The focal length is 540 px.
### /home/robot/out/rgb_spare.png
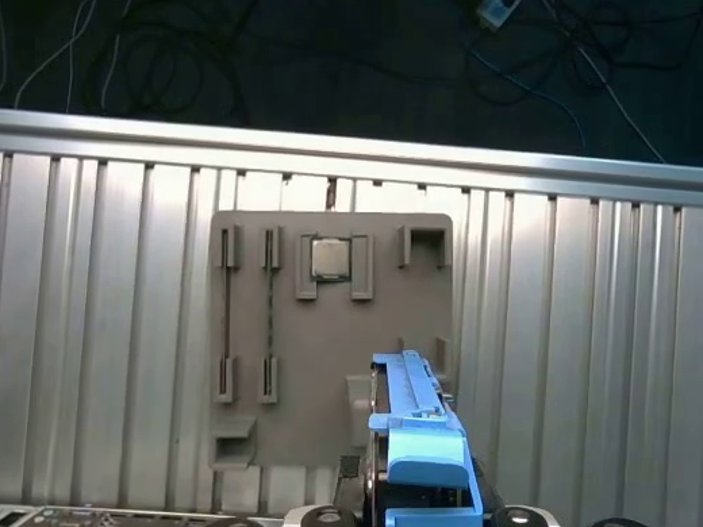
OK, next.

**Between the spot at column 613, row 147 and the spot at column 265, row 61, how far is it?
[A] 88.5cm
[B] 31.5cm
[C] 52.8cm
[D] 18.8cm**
A

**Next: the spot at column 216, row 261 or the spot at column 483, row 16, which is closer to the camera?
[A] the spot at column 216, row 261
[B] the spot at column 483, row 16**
A

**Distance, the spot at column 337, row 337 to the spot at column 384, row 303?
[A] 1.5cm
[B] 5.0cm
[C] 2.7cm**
B

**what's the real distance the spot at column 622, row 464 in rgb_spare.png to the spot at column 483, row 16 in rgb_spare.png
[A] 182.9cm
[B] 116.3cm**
B

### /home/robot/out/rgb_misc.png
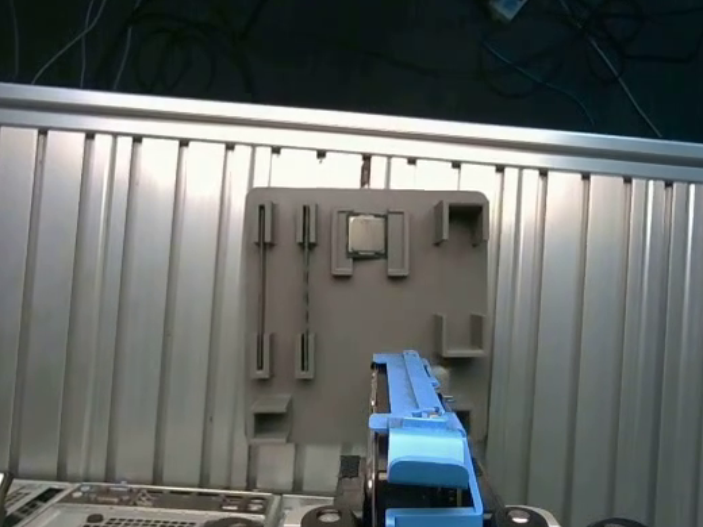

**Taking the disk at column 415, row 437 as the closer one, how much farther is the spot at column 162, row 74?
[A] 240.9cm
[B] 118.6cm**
B

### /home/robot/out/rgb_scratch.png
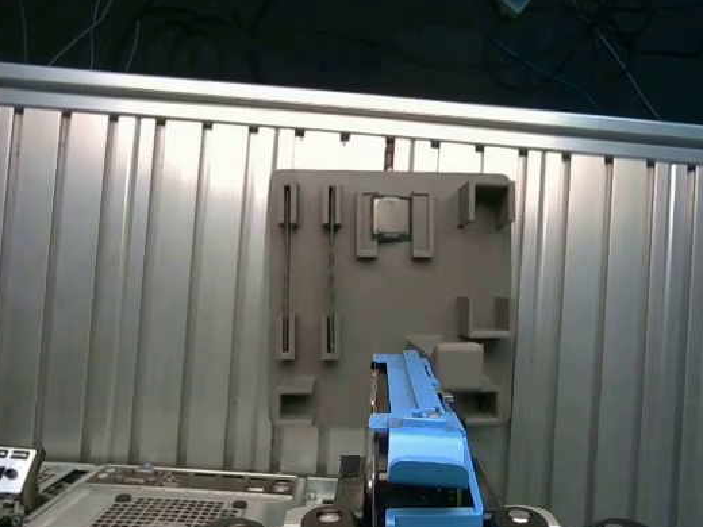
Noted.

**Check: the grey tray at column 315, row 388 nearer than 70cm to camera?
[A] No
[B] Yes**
B

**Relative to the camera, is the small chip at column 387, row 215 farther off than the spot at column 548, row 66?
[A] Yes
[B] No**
B

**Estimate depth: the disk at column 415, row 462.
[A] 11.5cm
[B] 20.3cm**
A

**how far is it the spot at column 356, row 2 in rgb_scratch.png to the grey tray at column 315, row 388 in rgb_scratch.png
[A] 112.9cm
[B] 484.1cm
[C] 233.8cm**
A

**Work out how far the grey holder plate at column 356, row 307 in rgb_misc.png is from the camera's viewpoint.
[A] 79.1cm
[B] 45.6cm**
B

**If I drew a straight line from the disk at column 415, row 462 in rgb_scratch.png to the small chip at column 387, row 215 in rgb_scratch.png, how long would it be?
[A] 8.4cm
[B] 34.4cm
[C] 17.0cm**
B

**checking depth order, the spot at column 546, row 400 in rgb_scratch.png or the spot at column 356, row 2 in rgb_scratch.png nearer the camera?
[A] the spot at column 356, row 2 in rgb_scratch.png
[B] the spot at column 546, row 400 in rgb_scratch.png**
B

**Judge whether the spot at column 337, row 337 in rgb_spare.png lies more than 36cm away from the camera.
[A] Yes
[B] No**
A

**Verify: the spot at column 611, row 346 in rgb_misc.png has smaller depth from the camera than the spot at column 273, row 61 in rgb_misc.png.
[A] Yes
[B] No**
A

